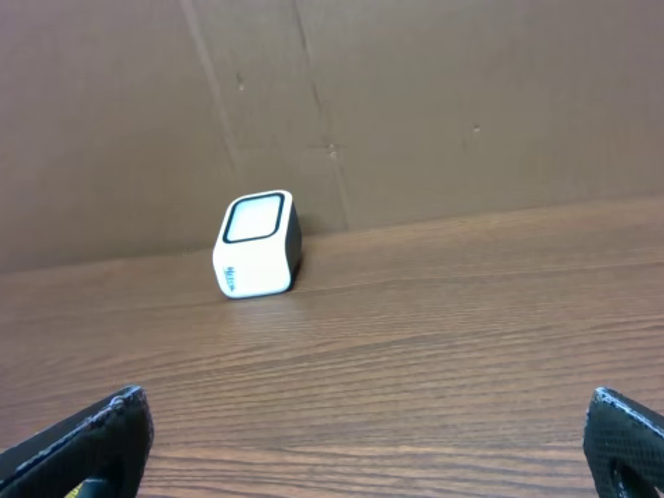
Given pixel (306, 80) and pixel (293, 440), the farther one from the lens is pixel (306, 80).
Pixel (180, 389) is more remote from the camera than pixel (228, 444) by 0.076 meters.
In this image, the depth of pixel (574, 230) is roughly 0.506 meters.
